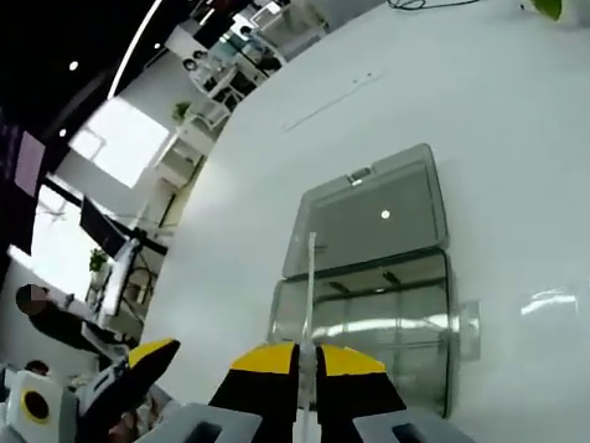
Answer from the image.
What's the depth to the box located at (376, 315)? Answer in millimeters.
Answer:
206 millimeters
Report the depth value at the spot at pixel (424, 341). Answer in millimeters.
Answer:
165 millimeters
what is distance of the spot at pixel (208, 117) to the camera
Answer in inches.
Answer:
129.9 inches
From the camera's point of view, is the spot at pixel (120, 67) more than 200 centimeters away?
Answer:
Yes
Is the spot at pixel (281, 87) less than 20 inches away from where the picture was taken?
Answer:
No
